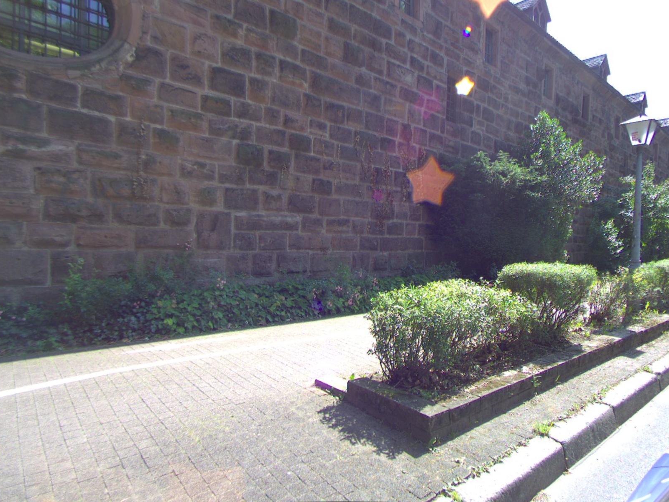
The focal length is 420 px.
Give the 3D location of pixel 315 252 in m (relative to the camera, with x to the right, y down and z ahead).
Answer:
(-0.40, 0.04, 8.89)

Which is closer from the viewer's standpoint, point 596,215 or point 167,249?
point 167,249

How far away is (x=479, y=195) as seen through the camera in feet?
33.9

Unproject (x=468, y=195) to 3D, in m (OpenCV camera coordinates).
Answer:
(3.52, -1.41, 10.81)

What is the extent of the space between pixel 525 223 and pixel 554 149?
265cm

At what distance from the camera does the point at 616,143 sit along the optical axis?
20.3 metres

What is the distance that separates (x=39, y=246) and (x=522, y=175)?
395 inches

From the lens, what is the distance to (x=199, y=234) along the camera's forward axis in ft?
23.8

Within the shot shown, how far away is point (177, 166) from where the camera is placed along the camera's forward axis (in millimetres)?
6975

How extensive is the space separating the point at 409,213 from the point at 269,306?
541cm

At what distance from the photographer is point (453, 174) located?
34.2 feet

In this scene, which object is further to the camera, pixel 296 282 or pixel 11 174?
pixel 296 282

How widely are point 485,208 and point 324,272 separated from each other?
509 centimetres

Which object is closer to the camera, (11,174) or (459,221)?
(11,174)

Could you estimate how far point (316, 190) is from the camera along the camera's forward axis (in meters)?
8.80

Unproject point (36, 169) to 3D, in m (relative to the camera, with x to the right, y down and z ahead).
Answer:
(-4.07, -1.08, 5.78)

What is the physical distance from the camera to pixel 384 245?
33.6ft

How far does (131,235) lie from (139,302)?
1.27m

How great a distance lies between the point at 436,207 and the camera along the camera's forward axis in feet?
36.5

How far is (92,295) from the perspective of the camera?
17.5 feet

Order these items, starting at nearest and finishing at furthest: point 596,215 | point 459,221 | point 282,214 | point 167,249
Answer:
point 167,249, point 282,214, point 459,221, point 596,215

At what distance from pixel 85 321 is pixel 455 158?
981cm

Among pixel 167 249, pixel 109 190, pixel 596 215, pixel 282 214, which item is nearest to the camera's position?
pixel 109 190
